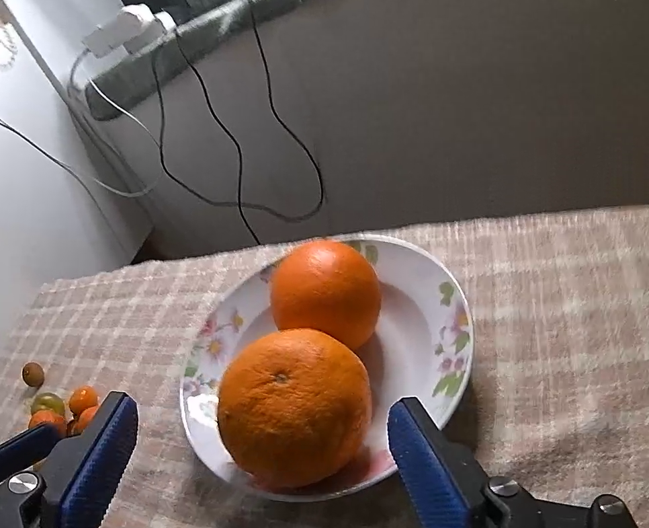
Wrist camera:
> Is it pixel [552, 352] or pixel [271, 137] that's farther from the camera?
pixel [271, 137]
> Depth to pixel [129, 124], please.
~0.619 metres
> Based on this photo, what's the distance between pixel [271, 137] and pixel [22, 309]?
~0.466 metres
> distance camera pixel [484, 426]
~0.195 metres
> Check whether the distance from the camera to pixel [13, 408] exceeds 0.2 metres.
yes
